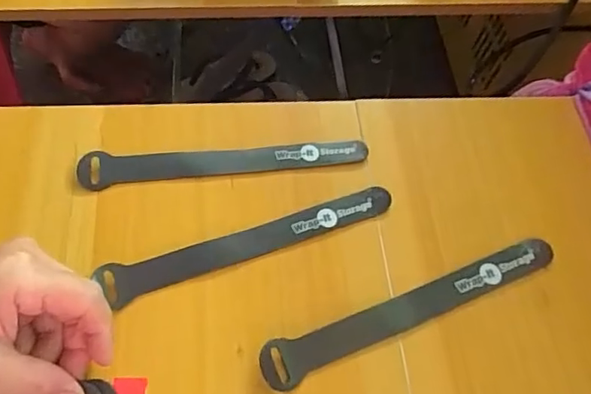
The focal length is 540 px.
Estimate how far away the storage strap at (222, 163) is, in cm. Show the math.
Opposite edges: (75, 173), (365, 160)
True span ≈ 20.1 cm
Span in pixels = √((365 - 75)² + (173 - 160)²) = 290 px
Depth = focal length × true span / span in pixels = 540 × 20.1 / 290 = 37.4 cm
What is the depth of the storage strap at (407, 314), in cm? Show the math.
Opposite edges: (261, 375), (541, 239)
True span ≈ 18.5 cm
Span in pixels = √((541 - 261)² + (375 - 239)²) = 311 px
Depth = focal length × true span / span in pixels = 540 × 18.5 / 311 = 32.1 cm
